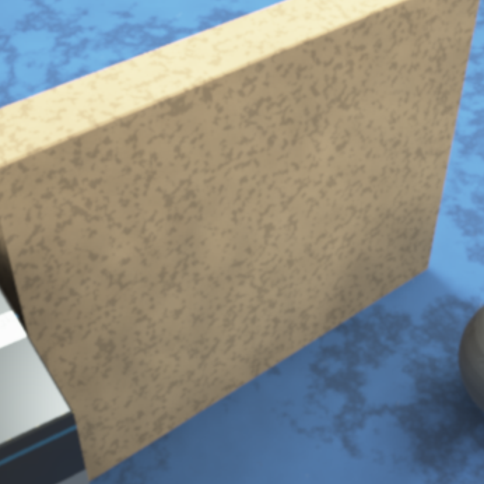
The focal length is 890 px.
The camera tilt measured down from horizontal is 43°.
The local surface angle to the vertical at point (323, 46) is 0°.
